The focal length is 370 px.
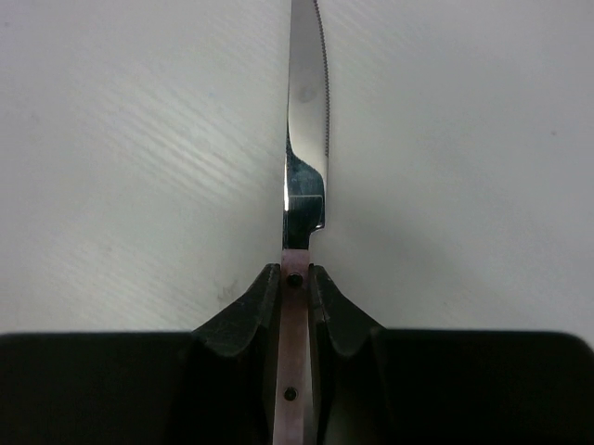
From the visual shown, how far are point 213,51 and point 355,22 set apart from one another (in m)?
0.062

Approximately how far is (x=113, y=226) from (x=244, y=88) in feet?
0.263

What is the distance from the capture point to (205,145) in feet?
0.505

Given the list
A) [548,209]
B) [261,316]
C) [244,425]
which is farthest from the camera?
[548,209]

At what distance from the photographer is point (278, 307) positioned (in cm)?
12.5

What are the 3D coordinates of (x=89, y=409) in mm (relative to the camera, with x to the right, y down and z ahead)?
(-17, 16, 30)

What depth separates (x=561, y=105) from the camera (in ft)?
0.545

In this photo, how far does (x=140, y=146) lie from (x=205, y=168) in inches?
1.11

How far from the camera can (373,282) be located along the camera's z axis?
0.163 m

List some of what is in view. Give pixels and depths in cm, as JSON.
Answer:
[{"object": "knife", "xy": [305, 112], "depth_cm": 14.7}]

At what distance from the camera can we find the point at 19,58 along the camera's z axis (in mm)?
146

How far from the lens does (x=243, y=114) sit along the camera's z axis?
0.507 feet

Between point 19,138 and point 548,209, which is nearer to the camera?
point 19,138

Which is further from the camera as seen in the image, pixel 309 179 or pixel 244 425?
pixel 309 179

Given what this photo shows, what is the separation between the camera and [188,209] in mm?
155

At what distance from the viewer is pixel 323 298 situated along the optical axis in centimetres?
10.2

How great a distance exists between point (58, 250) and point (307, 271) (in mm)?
104

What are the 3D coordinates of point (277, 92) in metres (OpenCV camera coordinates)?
(-0.007, -0.055, 0.155)
